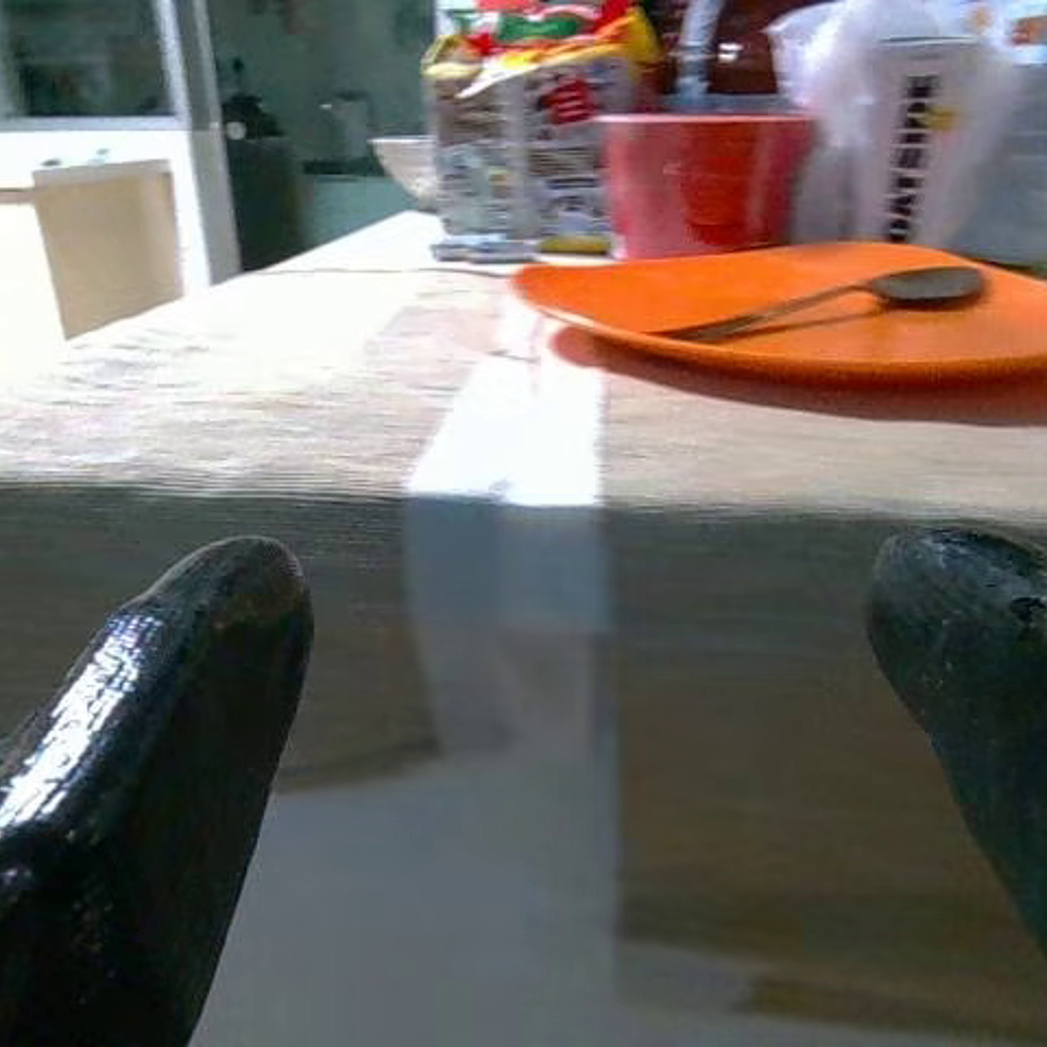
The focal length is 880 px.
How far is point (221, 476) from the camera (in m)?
0.213
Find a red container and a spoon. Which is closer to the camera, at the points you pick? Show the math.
Red container: at (709, 179), depth ≈ 46.2 cm
Spoon: at (930, 284), depth ≈ 37.3 cm
Comparison: 37.3 < 46.2
Answer: spoon
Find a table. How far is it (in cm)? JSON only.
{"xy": [546, 633], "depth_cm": 19.7}
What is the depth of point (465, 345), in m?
0.333
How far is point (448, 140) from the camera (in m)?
0.574
